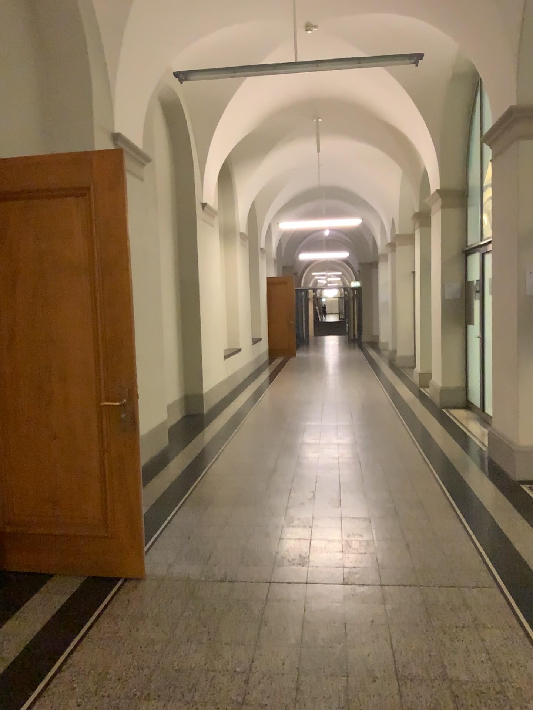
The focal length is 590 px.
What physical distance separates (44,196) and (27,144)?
1.58m

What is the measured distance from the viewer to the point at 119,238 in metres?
3.20

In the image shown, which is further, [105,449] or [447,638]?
[105,449]

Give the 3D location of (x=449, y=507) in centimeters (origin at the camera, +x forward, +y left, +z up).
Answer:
(427, -131, -111)

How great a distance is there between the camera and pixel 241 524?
4.10 m

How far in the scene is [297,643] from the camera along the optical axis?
2.65 metres

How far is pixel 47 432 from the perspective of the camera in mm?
3379

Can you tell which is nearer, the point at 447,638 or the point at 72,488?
the point at 447,638

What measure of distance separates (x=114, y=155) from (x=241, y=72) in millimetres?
1173

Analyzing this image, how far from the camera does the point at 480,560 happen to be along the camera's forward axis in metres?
3.43

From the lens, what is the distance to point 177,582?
3250mm

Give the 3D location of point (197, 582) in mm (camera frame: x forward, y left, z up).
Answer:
(3246, 385, -1255)

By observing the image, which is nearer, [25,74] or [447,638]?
[447,638]

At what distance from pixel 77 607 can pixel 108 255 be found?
1832 mm

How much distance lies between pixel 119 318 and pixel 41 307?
48 centimetres

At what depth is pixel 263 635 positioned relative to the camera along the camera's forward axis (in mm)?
2723

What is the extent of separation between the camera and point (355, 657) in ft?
8.33

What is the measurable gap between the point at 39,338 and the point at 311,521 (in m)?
2.15

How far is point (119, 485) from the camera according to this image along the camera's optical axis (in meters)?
3.28

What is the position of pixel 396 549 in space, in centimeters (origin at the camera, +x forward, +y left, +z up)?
(361, -79, -119)

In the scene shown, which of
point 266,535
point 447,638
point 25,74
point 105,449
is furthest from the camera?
point 25,74

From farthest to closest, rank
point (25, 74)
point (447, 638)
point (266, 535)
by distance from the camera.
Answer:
point (25, 74), point (266, 535), point (447, 638)

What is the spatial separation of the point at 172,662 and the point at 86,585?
92 centimetres
